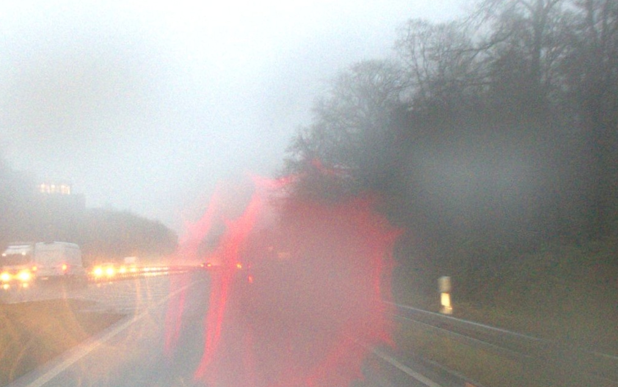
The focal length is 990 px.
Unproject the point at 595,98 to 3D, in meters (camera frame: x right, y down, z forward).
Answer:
(9.55, -2.99, 33.81)

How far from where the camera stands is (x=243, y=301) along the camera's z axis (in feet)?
87.8

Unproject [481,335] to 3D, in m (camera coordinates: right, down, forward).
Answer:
(2.59, 2.04, 14.91)

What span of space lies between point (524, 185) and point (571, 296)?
11.9 metres

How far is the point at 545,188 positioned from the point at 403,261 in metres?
24.1

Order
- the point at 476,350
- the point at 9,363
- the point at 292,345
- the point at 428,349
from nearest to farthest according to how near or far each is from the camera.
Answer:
the point at 9,363
the point at 476,350
the point at 428,349
the point at 292,345

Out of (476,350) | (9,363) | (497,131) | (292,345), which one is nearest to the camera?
(9,363)

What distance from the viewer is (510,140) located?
38.3 m

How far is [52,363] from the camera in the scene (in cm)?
1386

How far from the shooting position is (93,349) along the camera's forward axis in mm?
16868

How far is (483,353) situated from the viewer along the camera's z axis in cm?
1491

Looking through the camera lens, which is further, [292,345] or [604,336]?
[292,345]

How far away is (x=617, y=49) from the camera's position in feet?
95.9

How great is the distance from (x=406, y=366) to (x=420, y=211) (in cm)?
227

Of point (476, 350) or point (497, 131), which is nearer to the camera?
point (476, 350)

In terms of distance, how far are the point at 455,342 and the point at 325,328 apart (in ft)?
39.7

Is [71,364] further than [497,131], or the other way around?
[497,131]

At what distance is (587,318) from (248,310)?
884 cm

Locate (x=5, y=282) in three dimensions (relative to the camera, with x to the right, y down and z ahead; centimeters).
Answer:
(-438, 122, 1395)

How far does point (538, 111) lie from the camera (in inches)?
1341

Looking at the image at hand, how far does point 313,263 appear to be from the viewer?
27.0 m

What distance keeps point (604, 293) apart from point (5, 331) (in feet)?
50.8

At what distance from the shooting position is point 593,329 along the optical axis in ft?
73.2
